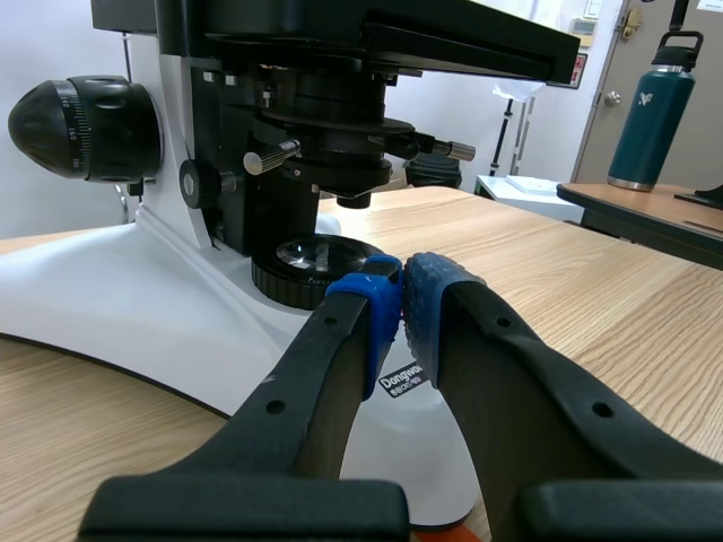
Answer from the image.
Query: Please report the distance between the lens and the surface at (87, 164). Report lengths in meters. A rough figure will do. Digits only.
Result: 0.22
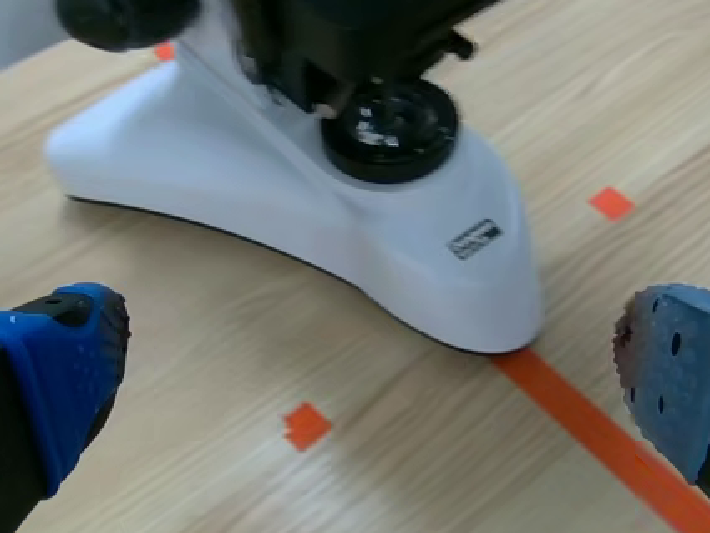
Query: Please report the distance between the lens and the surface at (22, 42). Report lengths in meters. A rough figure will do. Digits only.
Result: 1.35
